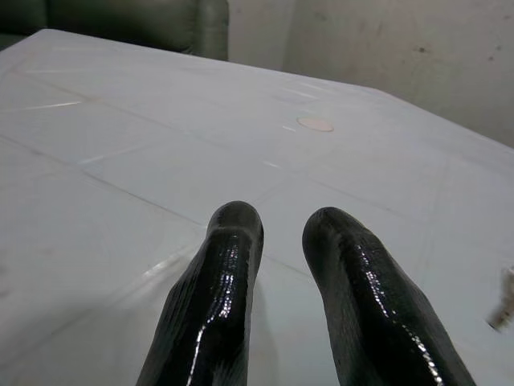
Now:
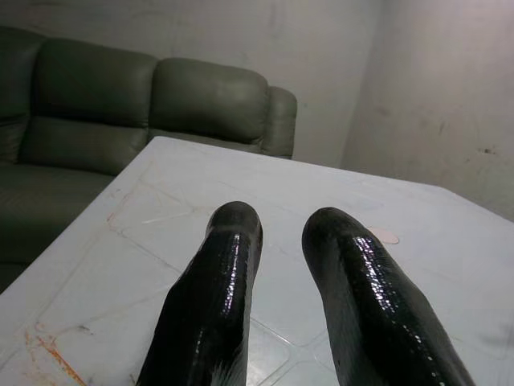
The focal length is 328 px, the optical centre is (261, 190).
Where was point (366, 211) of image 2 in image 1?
[300, 106]
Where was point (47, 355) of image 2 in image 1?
out of view
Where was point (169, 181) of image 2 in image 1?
[58, 72]
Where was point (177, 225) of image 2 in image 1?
[63, 114]
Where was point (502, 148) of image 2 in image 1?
[436, 45]
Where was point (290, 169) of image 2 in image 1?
[218, 68]
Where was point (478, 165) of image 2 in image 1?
[413, 66]
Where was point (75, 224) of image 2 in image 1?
out of view
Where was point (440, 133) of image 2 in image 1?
[378, 35]
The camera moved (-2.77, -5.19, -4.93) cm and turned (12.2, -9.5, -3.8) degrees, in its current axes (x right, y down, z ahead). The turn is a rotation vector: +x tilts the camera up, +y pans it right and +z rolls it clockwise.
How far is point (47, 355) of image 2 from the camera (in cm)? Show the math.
In image 1: out of view, so can't triangulate
Estimated depth ≈ 18.6 cm
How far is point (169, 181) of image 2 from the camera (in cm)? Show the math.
In image 1: (58, 72)
Lens distortion: small
Without the rotation = (58, 72) rotated by (-12.2, 9.5, 3.8) degrees = (140, 143)
Parallax in y = 143 − 181 = -38 px
Pixels from centre = 143 − 190 = -47 px
Depth = (focal length × move down − pixels from centre × move ahead) / parallax = (328 × (-5.19) − (-47) × (-4.93)) / (-38) = (-1702.32 − 231.71) / (-38) = -1934.03 / (-38) = 50.9 cm
